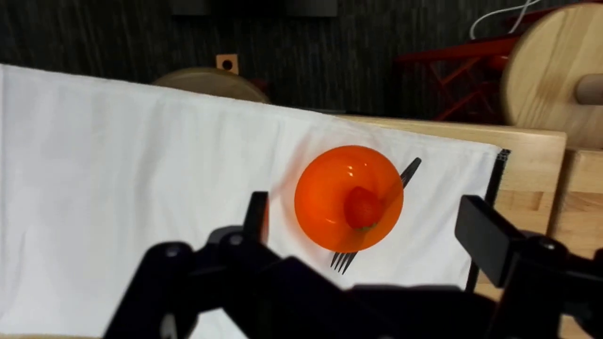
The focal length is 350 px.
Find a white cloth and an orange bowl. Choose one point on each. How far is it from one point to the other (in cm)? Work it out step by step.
White cloth: pixel (188, 188), depth ≈ 39.4 cm
Orange bowl: pixel (330, 197), depth ≈ 39.7 cm
Offset across the image ≈ 16.2 cm
Depth offset = 39.7 − 39.4 = 0.3 cm
Total distance = √(offset across the image² + depth offset²) = √(16.2² + 0.3²) = 16.2 cm
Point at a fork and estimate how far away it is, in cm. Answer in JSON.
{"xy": [411, 171], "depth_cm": 41.7}
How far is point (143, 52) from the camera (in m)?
1.240
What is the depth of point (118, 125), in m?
0.375
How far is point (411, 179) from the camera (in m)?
0.419
